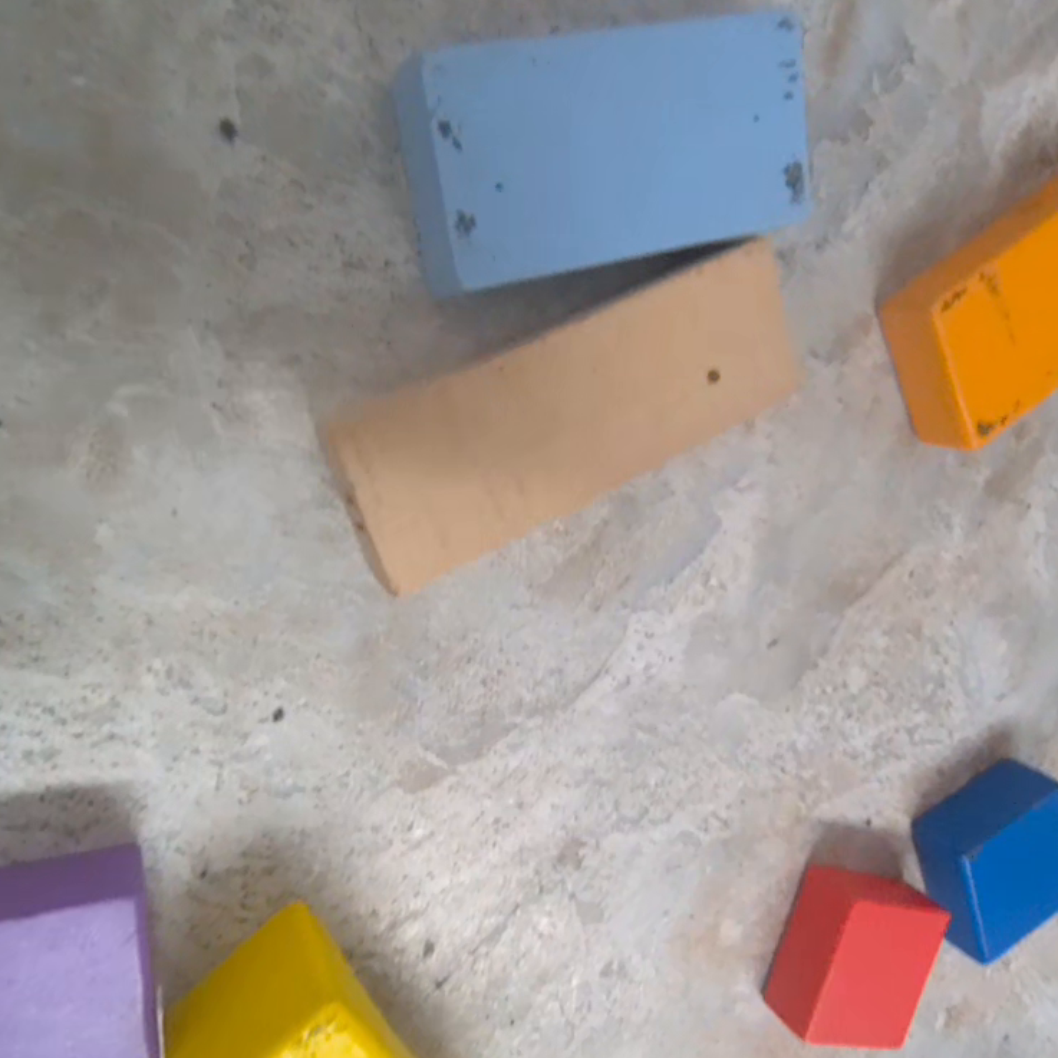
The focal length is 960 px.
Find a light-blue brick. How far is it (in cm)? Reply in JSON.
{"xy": [613, 144], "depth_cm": 13.7}
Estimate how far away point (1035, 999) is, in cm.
24.5
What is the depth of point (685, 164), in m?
0.14
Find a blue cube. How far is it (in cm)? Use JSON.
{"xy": [995, 856], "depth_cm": 20.3}
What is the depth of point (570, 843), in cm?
18.0
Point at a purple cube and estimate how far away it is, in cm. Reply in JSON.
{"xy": [29, 939], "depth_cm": 13.1}
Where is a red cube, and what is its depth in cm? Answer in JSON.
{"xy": [862, 933], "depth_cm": 19.3}
